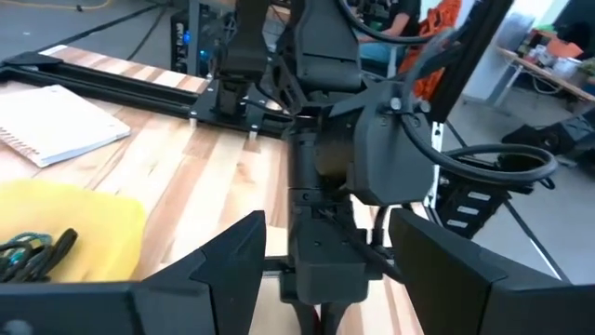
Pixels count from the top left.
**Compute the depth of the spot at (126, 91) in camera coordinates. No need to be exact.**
55 centimeters.

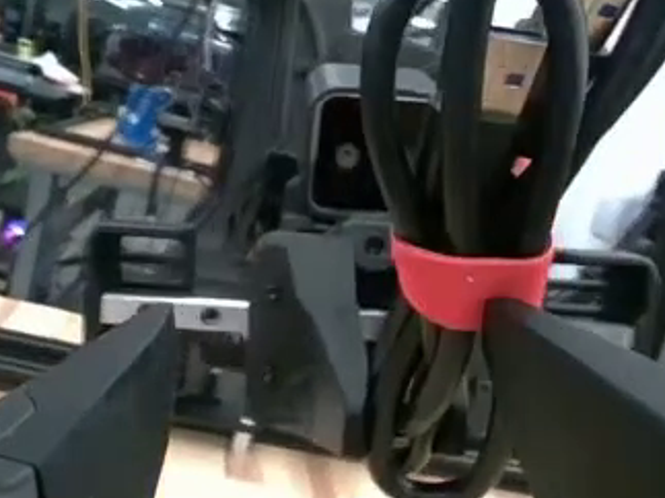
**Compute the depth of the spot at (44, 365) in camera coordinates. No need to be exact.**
55 centimeters.

